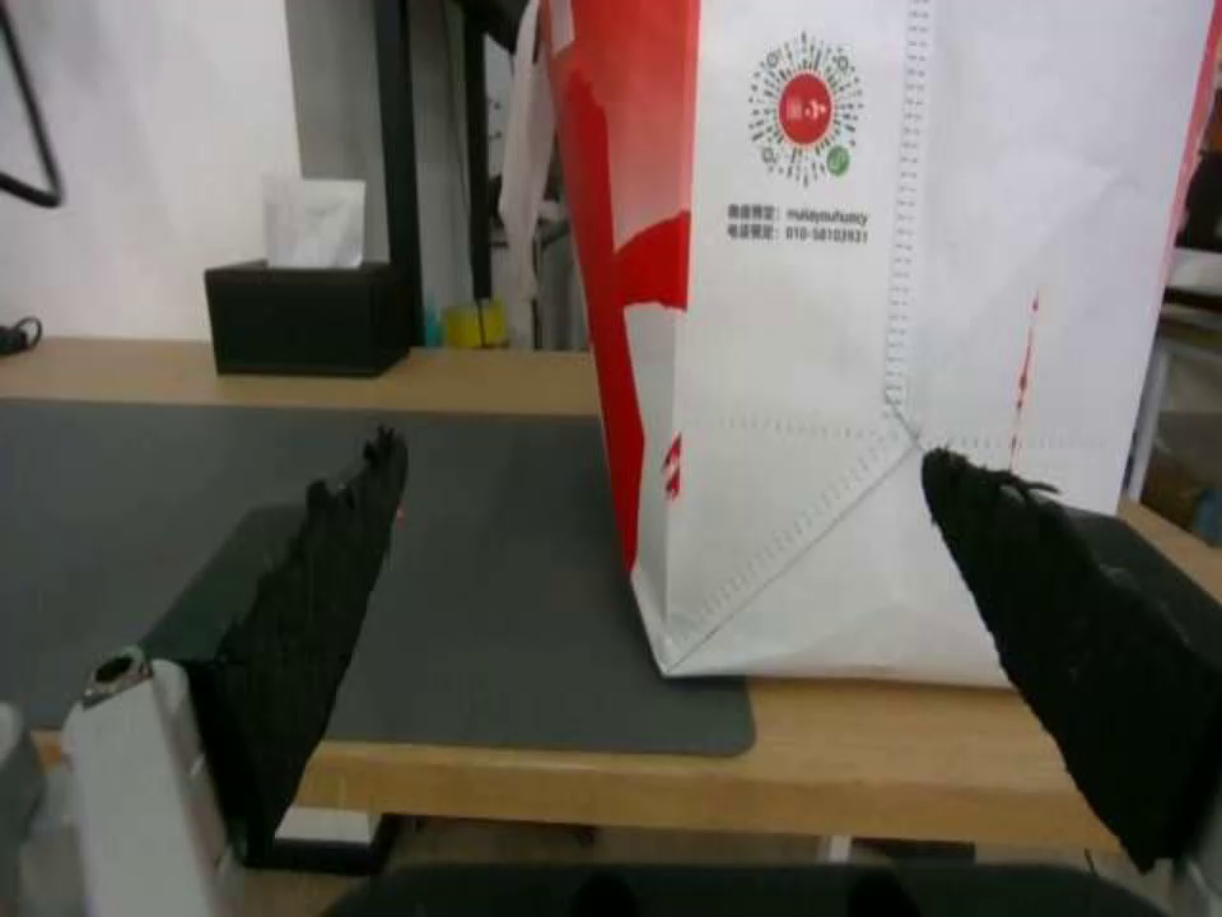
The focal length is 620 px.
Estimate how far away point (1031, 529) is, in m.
0.092
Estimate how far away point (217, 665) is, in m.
0.069
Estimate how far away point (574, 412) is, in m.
0.658
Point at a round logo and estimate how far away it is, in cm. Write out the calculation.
Pixel: (805, 107)
Endpoints: (750, 108), (861, 108)
Size in the image = 861 - 750 = 111 px
Real size ≈ 4.4 cm
Depth = focal length * real size / size in the image = 620 * 4.4 / 111 = 24.6 cm
